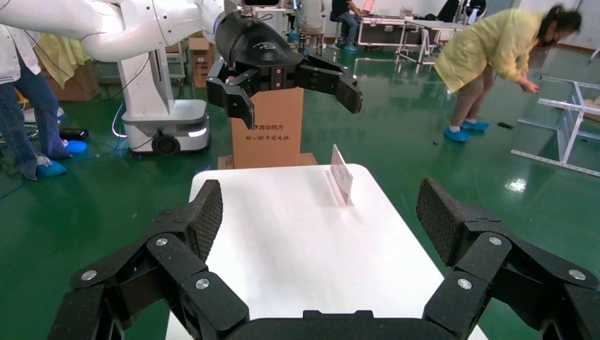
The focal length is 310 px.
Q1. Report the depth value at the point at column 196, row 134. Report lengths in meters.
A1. About 2.461 m.

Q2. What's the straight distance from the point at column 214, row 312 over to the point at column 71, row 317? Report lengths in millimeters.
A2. About 34 mm.

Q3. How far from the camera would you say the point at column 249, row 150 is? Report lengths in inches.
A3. About 62.3 in.

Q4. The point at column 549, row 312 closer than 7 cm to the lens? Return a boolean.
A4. False

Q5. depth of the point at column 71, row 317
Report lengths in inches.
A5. About 2.9 in.

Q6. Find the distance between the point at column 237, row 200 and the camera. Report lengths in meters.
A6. About 0.894 m.

